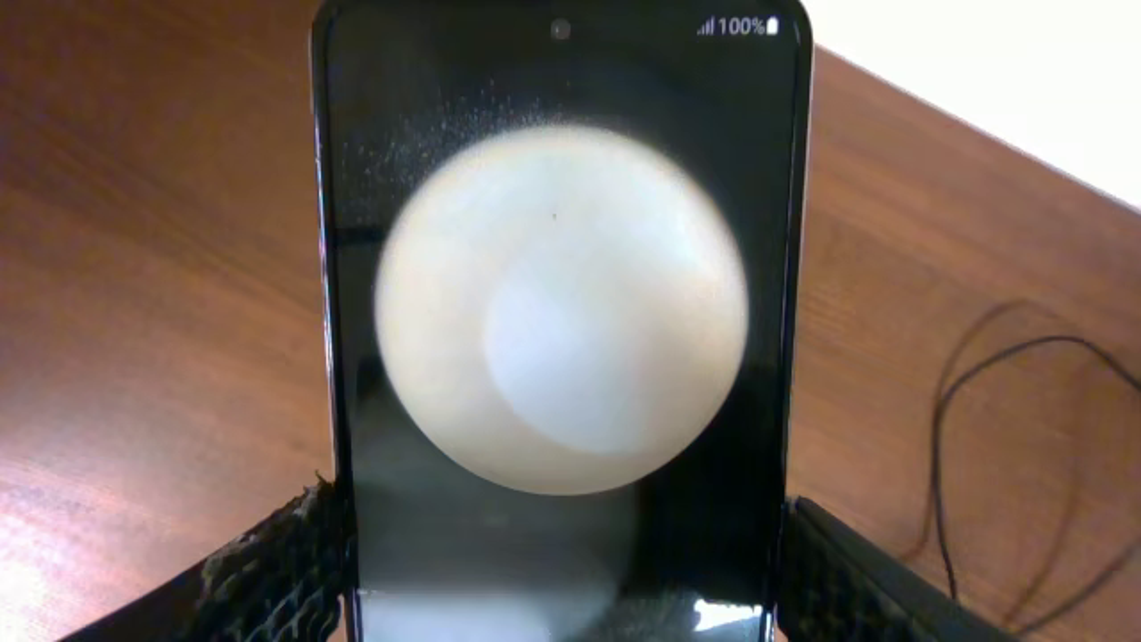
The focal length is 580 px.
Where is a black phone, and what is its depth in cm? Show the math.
Pixel: (564, 139)
Opposite edges: (327, 321), (794, 321)
Size in pixels = 794 - 327 = 467 px
Physical size ≈ 7.3 cm
Depth = focal length × physical size / size in pixels = 580 × 7.3 / 467 = 9.1 cm
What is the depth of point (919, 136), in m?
0.535
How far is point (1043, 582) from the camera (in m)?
0.500
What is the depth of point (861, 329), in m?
0.506
